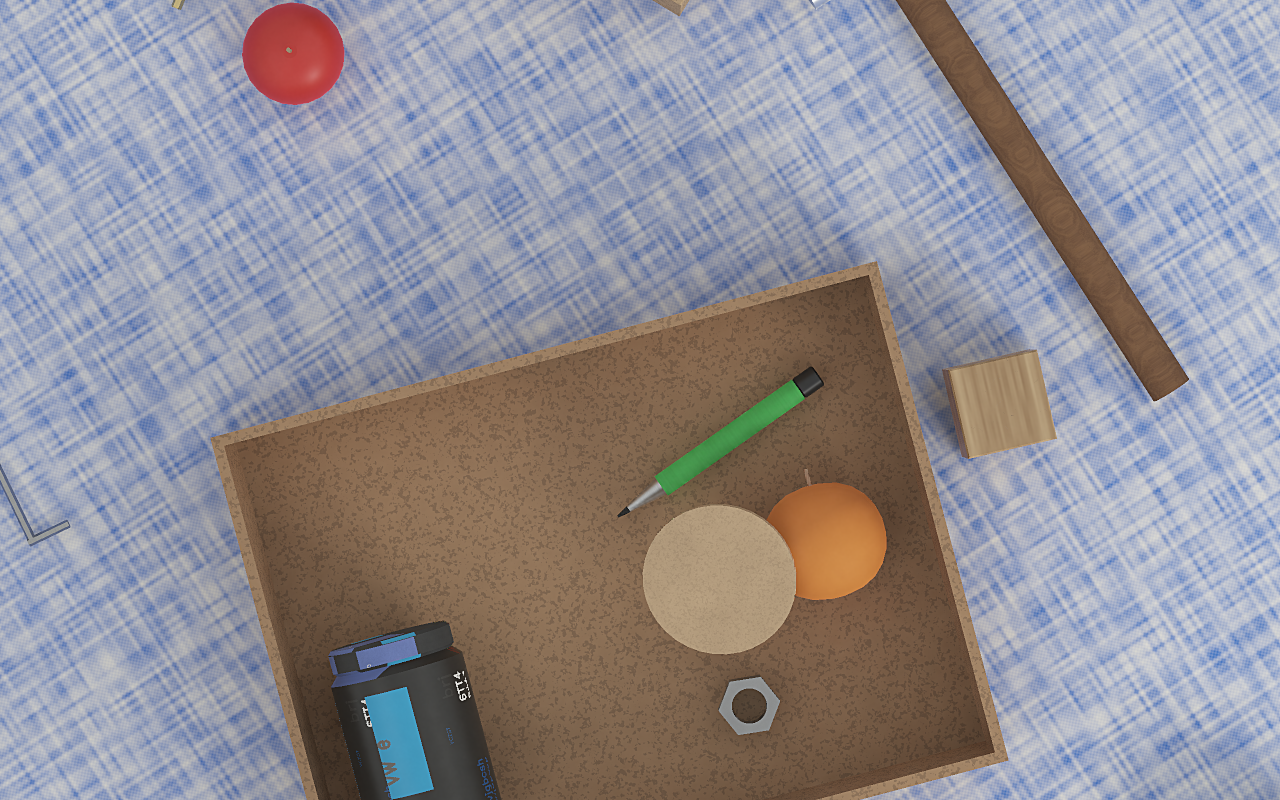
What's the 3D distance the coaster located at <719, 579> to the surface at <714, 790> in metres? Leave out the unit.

0.14

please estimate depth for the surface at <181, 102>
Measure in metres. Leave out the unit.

2.62

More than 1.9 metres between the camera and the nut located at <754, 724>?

yes

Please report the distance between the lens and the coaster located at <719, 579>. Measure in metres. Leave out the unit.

2.56

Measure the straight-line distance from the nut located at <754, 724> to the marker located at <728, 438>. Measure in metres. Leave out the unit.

0.17

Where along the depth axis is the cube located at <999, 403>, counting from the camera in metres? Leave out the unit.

2.57

